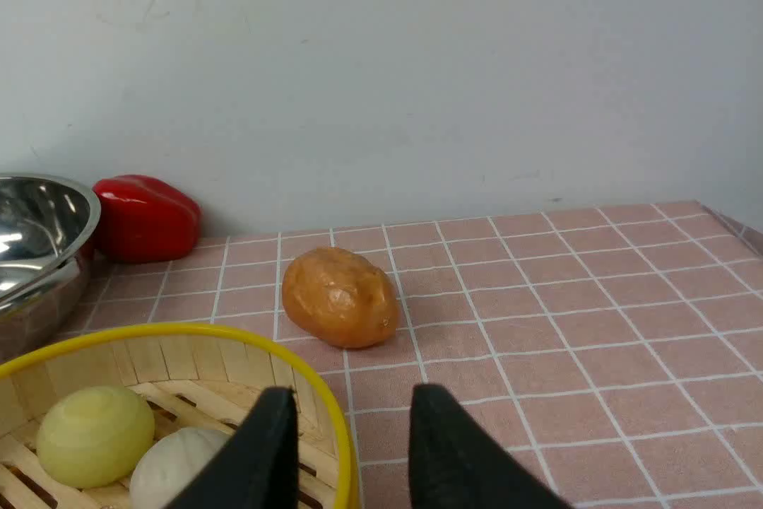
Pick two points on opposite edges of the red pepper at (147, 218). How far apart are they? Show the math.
True size ~ 7.5 cm
Edge pixels: (146, 176), (150, 261)
Size in the image = sqrt((150 - 146)**2 + (261 - 176)**2) = 85 px
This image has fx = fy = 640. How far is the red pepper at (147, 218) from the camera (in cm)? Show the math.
Distance from the camera = focal length * true size / size in the image = 640 * 7.5 / 85 = 56.5 cm
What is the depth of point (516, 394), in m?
0.38
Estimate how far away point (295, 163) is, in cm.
57.9
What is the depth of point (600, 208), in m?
0.58
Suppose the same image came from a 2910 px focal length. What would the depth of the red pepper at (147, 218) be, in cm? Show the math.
Distance from the camera = focal length * true size / size in the image = 2910 * 7.5 / 85 = 256.8 cm
